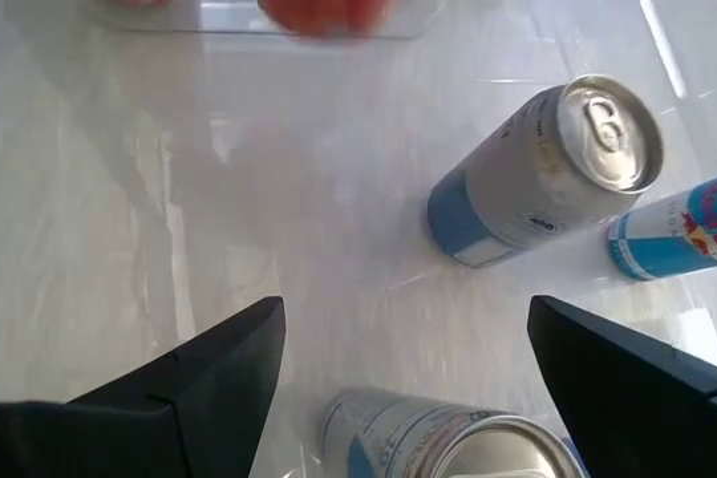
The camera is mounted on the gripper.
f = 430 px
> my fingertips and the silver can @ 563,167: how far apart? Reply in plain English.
The silver can @ 563,167 is located 0.10 m from the end effector's fingertips.
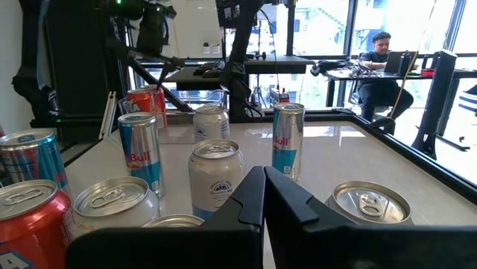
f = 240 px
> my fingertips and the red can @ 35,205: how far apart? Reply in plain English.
The red can @ 35,205 is located 0.20 m from the end effector's fingertips.
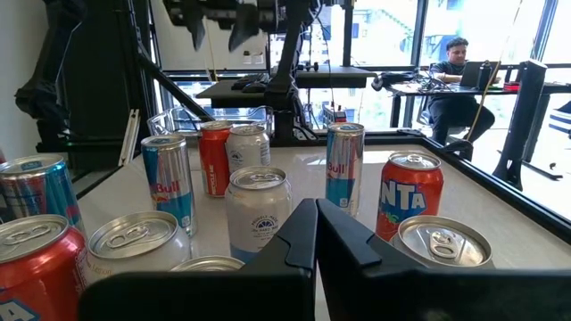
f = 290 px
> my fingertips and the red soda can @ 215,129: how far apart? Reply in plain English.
The red soda can @ 215,129 is located 0.37 m from the end effector's fingertips.
